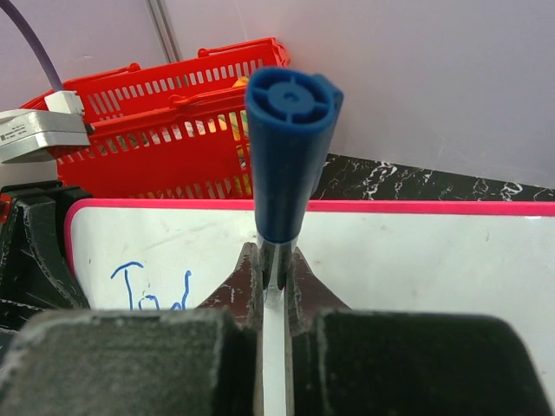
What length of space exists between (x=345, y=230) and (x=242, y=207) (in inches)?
2.42

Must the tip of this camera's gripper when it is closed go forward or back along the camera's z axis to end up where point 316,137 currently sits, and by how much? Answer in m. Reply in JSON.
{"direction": "back", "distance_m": 0.102}

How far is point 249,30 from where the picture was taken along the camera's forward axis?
0.690 meters

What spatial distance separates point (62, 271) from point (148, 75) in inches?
21.63

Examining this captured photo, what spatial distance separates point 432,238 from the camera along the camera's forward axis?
15.9 centimetres

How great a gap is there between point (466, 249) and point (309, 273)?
0.087 meters

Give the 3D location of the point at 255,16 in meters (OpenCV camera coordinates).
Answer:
(-0.051, -0.384, 0.663)

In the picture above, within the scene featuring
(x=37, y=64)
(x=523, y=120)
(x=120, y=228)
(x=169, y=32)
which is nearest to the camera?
(x=120, y=228)

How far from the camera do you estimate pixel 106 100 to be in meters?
0.698

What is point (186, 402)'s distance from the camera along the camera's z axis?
0.110ft

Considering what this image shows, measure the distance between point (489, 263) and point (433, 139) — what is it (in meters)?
0.510

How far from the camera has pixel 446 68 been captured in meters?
0.525

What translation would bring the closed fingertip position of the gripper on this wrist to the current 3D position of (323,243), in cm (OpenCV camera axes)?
(2.4, -0.2, 3.0)

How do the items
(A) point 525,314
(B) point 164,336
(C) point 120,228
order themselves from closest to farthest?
(B) point 164,336
(A) point 525,314
(C) point 120,228

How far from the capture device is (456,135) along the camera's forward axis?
576mm

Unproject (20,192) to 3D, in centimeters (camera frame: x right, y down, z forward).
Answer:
(-17.7, -1.3, 22.8)

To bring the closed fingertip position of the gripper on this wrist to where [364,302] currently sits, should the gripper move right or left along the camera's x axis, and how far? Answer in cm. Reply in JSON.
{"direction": "right", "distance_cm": 4.4}

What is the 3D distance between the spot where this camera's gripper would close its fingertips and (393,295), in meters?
0.063

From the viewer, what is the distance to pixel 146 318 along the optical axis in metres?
0.034

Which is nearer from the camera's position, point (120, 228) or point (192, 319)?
point (192, 319)

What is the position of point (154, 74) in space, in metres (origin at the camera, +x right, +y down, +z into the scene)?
(-0.254, -0.277, 0.678)

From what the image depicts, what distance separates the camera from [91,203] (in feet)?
0.792

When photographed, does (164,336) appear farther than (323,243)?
No

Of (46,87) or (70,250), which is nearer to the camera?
(70,250)

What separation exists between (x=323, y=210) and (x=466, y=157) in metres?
0.515

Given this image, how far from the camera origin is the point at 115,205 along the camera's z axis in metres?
0.233

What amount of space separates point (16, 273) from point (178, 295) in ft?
0.392
